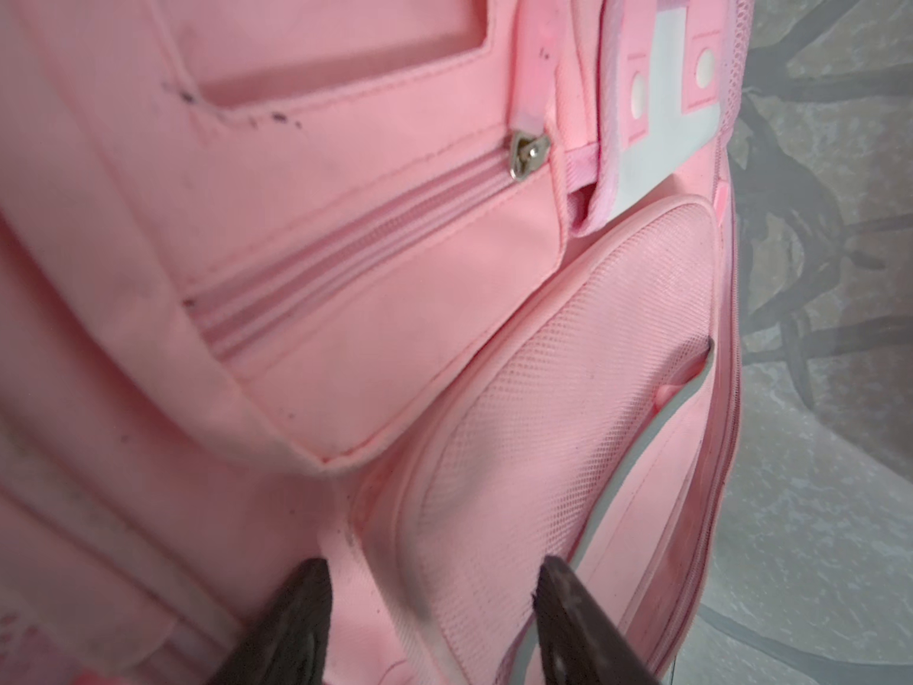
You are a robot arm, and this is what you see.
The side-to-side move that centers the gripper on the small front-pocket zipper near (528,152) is 24 millimeters right.
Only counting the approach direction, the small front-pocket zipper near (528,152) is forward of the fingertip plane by 48 millimeters.
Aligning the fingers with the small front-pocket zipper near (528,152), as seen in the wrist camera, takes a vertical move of 85 millimeters up.
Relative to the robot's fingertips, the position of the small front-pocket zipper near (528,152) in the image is higher.
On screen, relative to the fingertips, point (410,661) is lower.
